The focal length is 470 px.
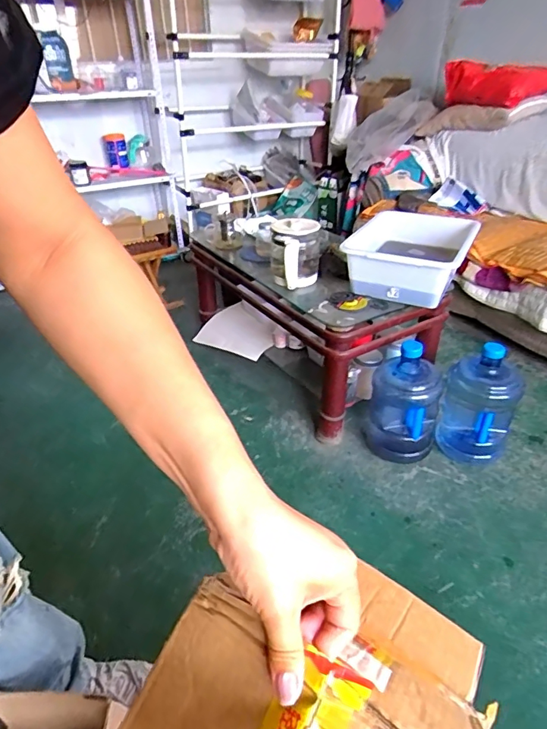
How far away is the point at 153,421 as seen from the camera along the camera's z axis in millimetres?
307

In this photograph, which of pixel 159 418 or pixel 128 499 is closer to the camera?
pixel 159 418

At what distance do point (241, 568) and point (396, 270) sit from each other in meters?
1.238

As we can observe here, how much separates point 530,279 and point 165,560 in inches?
69.97

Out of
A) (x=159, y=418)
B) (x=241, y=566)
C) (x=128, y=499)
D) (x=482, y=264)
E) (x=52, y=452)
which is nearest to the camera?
(x=241, y=566)

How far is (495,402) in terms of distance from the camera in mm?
1432

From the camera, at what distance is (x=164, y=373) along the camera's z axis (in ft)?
1.031

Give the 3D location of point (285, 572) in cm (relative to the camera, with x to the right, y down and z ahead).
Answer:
(0.7, 12.4, 27.9)

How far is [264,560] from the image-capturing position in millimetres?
275

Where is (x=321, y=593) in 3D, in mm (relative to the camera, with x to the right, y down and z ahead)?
(29, 141, 289)

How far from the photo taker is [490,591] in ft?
3.905

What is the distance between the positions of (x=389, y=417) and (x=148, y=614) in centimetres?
88.0

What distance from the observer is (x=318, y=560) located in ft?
0.946

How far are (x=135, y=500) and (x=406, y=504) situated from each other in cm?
80.7

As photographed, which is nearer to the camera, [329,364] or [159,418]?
[159,418]

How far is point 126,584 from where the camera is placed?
3.780ft

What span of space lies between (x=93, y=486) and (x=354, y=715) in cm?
136.8

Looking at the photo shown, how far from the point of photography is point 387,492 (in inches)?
57.31

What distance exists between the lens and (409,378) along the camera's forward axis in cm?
142.1

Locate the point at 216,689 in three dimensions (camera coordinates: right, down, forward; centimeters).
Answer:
(-3.7, 21.1, 30.5)

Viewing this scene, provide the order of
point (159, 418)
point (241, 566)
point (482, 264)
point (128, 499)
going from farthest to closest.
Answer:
point (482, 264) > point (128, 499) > point (159, 418) > point (241, 566)

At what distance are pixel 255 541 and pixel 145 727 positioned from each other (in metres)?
0.158

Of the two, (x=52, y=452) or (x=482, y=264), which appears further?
(x=482, y=264)
